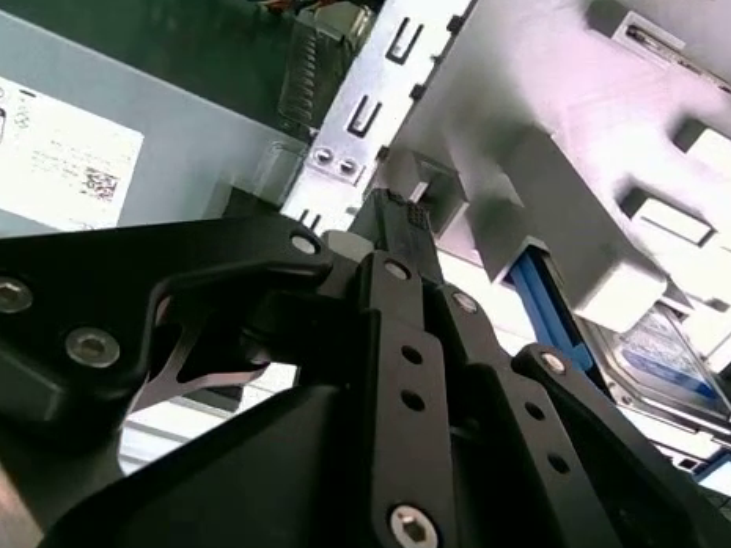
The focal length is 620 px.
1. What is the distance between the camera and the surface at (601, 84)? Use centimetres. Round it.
33 cm
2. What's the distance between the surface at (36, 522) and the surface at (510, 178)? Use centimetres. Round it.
32 cm
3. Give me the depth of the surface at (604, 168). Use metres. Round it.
0.36 m
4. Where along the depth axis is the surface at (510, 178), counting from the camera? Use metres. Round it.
0.35 m
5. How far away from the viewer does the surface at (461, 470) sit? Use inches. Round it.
3 in
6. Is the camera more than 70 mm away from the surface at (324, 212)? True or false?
true
